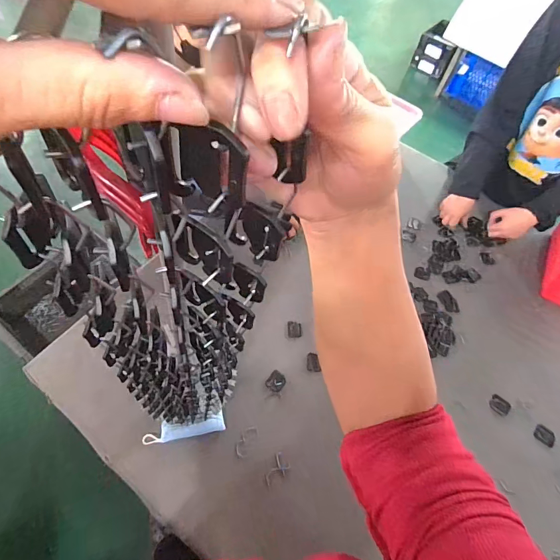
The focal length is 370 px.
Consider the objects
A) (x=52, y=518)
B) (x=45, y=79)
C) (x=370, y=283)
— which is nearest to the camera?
(x=45, y=79)

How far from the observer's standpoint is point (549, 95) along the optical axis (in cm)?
90.4

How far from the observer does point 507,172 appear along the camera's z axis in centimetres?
107.4

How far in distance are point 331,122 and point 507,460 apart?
3.083 ft

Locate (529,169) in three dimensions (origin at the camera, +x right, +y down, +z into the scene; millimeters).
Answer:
(673, -302, 1020)

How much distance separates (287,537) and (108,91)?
779 millimetres

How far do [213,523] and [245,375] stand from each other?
0.269m

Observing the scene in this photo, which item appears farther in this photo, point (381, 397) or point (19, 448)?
point (19, 448)

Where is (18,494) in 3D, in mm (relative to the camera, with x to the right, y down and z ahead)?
(-896, 732, 1260)

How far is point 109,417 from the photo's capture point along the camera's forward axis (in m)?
0.715

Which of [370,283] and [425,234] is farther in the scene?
[425,234]

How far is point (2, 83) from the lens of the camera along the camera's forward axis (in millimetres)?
67

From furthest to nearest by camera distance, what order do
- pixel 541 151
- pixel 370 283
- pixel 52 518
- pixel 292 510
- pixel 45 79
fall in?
pixel 52 518
pixel 541 151
pixel 292 510
pixel 370 283
pixel 45 79

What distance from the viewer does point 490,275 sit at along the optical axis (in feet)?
3.466

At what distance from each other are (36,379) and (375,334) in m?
0.763

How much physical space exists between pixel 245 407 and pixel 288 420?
92 mm

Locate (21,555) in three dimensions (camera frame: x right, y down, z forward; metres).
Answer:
(-0.817, 0.866, 1.172)

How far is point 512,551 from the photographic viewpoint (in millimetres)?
212

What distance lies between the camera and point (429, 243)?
3.510 ft

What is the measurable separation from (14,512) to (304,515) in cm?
113.1

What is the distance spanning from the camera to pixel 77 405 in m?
0.720

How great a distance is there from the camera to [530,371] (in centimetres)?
90.6

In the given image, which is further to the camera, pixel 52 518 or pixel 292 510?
pixel 52 518
